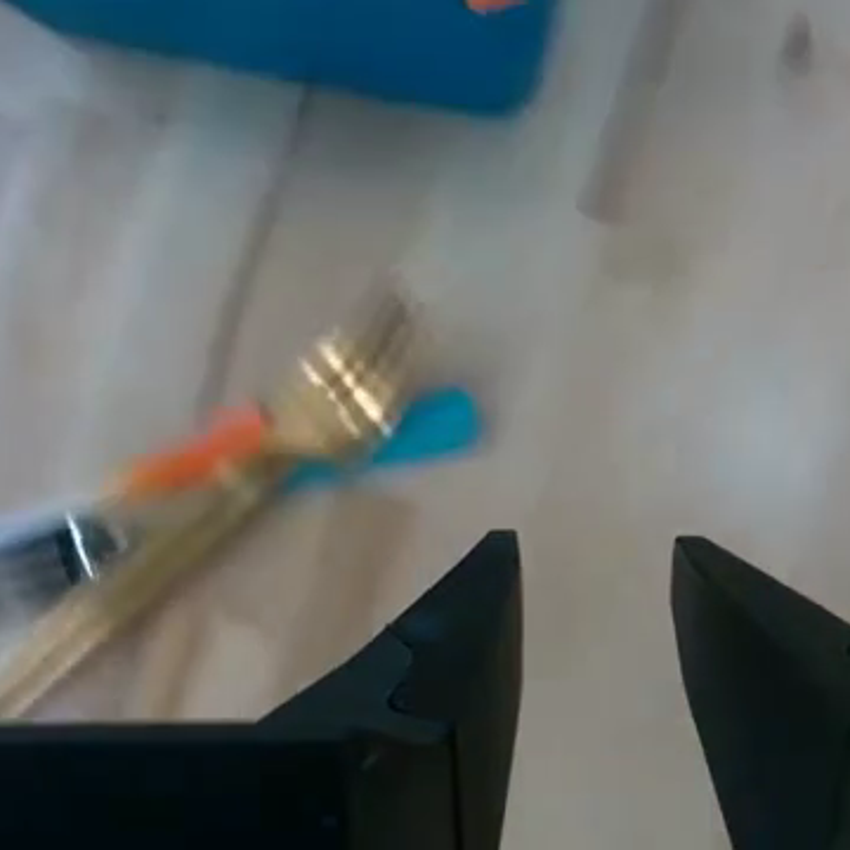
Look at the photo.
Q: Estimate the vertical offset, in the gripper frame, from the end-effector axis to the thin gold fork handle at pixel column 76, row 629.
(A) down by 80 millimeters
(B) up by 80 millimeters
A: (A)
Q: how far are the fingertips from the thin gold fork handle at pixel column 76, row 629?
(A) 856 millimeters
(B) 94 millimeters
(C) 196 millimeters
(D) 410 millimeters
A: (C)
